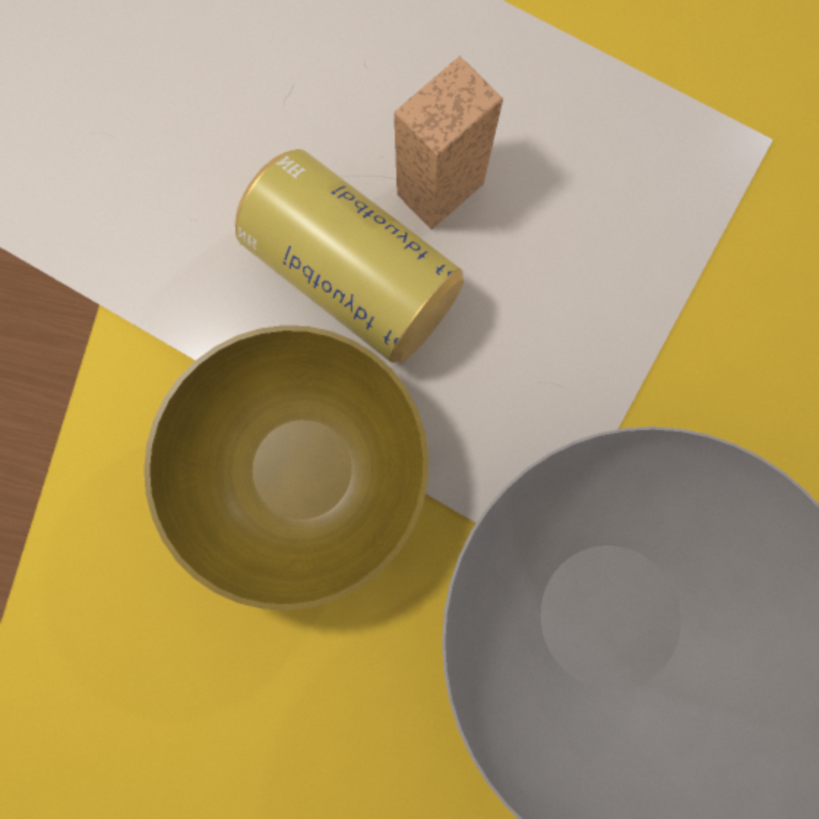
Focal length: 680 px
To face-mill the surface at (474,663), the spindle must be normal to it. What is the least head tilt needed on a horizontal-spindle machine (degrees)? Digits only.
36
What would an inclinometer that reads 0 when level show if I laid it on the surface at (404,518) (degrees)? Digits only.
70
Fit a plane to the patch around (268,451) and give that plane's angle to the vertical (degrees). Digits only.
90
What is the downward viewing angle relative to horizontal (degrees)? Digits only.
82
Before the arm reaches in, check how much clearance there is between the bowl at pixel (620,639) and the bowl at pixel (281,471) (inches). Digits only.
1.2
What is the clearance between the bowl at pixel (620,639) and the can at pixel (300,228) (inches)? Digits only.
3.7
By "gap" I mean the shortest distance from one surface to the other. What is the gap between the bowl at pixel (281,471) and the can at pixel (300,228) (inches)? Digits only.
0.4
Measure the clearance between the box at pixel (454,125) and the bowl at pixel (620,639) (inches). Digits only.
6.2
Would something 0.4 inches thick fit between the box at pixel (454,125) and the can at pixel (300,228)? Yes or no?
yes
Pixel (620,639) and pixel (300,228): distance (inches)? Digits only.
11.5
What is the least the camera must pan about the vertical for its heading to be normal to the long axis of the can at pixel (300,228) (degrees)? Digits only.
39
